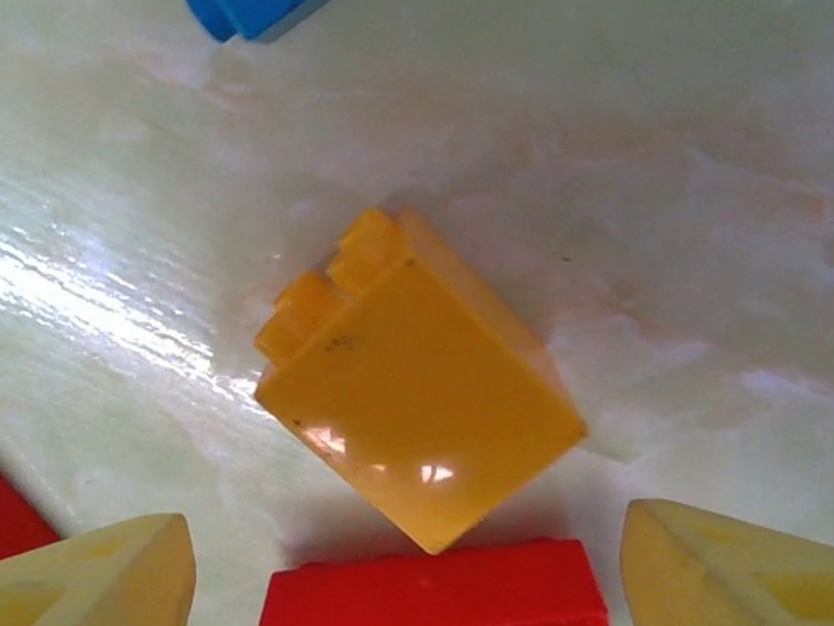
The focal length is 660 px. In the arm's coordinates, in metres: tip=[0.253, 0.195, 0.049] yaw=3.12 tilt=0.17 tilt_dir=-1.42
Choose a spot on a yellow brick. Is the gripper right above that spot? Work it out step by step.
Yellow brick: at (423, 388)
Spot straight below the gripper: (406, 509)
Gap right in the picture ≈ 0.003 m
Gap up in the picture ≈ 0.019 m
Picture right, in the arm's axes = (cos(yaw), sin(yaw)) = (cos(3.12), sin(3.12)) = (-1.000, 0.022)
Picture up, in the arm's axes = (-sin(yaw), cos(yaw)) = (-0.022, -1.000)
Move = gap right × picture right + gap up × picture up = 0.003 × (-1.000, 0.022) + 0.019 × (-0.022, -1.000) = (-0.003, -0.019) m
Goal = tip + move = (0.253, 0.195) + (-0.003, -0.019) = (0.250, 0.176) m
Length of the move = √((-0.003)² + (-0.019)²) = 0.019 m
Lined up (within 0.02 m)? 0.019 < 0.02, so yes
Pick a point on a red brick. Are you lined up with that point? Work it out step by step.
Red brick: at (432, 616)
Spot straight below the gripper: (406, 509)
Gap right in the picture ≈ 0.003 m
Gap up in the picture ≈ -0.032 m
Picture right, in the arm's axes = (cos(yaw), sin(yaw)) = (cos(3.12), sin(3.12)) = (-1.000, 0.022)
Picture up, in the arm's axes = (-sin(yaw), cos(yaw)) = (-0.022, -1.000)
Move = gap right × picture right + gap up × picture up = 0.003 × (-1.000, 0.022) + (-0.032) × (-0.022, -1.000) = (-0.002, 0.032) m
Goal = tip + move = (0.253, 0.195) + (-0.002, 0.032) = (0.251, 0.227) m
Length of the move = √((-0.002)² + 0.032²) = 0.032 m
Lined up (within 0.02 m)? 0.032 ≥ 0.02, so no
